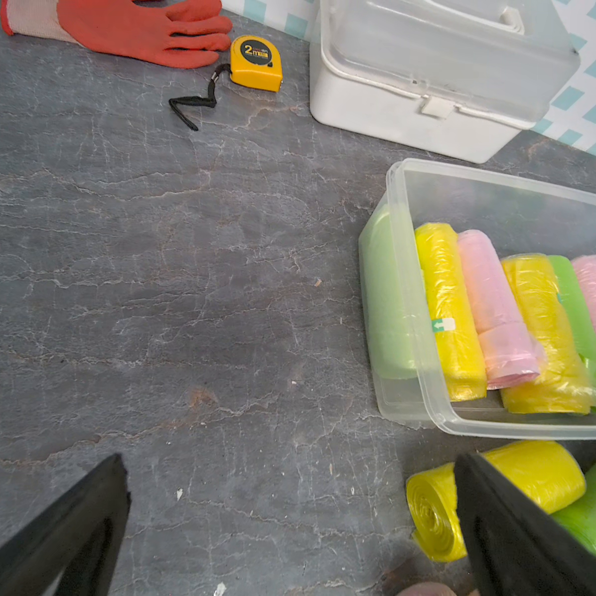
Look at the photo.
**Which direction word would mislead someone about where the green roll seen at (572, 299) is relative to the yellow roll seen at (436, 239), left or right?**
left

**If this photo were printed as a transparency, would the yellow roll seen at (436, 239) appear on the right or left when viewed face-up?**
right

